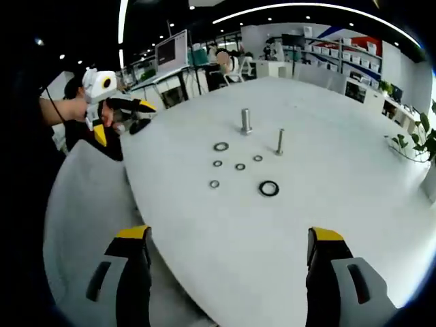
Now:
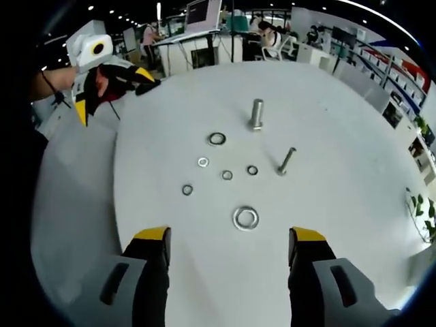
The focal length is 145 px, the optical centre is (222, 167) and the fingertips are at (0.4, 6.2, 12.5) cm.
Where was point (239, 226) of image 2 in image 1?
[265, 195]
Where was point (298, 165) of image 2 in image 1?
[289, 145]
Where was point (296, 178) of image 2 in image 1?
[291, 154]
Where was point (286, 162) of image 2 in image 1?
[280, 142]
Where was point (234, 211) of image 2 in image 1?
[257, 187]
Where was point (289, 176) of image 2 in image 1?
[286, 153]
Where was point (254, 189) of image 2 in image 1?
[265, 169]
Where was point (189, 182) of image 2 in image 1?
[213, 179]
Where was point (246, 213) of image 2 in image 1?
[267, 185]
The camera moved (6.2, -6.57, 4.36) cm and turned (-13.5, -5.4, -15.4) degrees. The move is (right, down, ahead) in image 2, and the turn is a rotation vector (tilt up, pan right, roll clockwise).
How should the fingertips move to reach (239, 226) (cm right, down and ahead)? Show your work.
Same point in image 1: (265, 195)
Lens distortion: small
With the camera's turn undone = (265, 195) rotated by (13.5, 5.4, 15.4) degrees = (274, 173)
Parallax in y = 173 - 226 = -53 px
Pixels from centre = 173 - 167 = 6 px
Depth = (focal length * move down - pixels from centre * move ahead) / parallax = (145 * (-6.57) - 6 * 4.36) / (-53) = (-952.65 - 26.16) / (-53) = -978.81 / (-53) = 18.5 cm
Right of the camera ~ 2.2 cm
Down from the camera ~ 8.0 cm
From the fingertips = (right, down, depth) - fingertips = (2.2, 8.0, 18.5) - (0.4, 6.2, 12.5) = (1.8, 1.8, 6.0) cm
Would the fingertips close on that exact spot? no
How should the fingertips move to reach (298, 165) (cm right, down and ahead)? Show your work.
Same point in image 1: (289, 145)
Lens distortion: small
With the camera's turn undone = (289, 145) rotated by (13.5, 5.4, 15.4) degrees = (319, 130)
Parallax in y = 130 - 165 = -35 px
Pixels from centre = 130 - 167 = -37 px
Depth = (focal length * move down - pixels from centre * move ahead) / parallax = (145 * (-6.57) - (-37) * 4.36) / (-35) = (-952.65 - (-161.32)) / (-35) = -791.33 / (-35) = 22.6 cm
Right of the camera ~ 13.0 cm
Down from the camera ~ -0.4 cm
From the fingertips = (right, down, depth) - fingertips = (13.0, -0.4, 22.6) - (0.4, 6.2, 12.5) = (12.6, -6.6, 10.1) cm
Would the fingertips close on that exact spot? no
